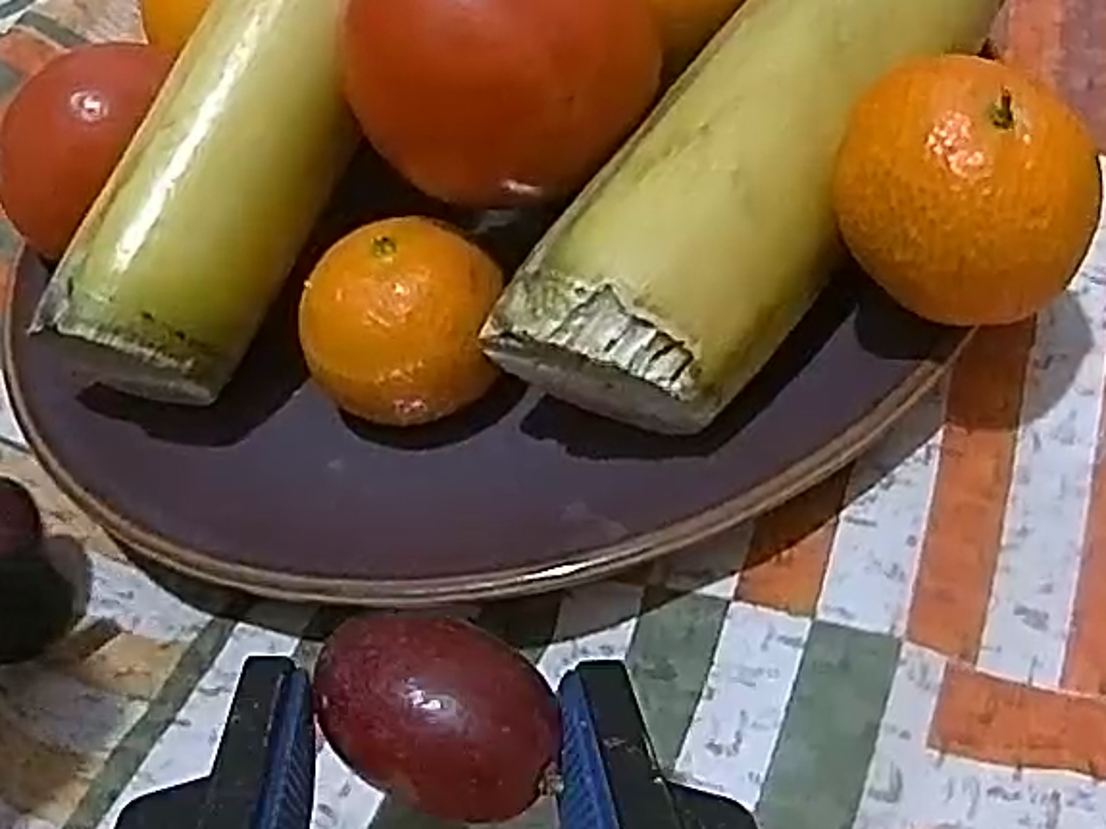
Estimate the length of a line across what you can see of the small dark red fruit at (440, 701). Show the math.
Actual span: about 1.9 cm
Edge pixels: (396, 797), (475, 628)
Apparent span = sqrt((475 - 396)^2 + (797 - 628)^2) = 187 px
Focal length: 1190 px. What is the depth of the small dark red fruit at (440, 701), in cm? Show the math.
Distance = focal length * actual span / apparent span = 1190 * 1.9 / 187 = 12.1 cm
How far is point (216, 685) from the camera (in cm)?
17.1
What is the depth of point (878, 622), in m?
0.149
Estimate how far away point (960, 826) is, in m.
0.132
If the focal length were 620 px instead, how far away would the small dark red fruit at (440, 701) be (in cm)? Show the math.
Distance = focal length * actual span / apparent span = 620 * 1.9 / 187 = 6.3 cm
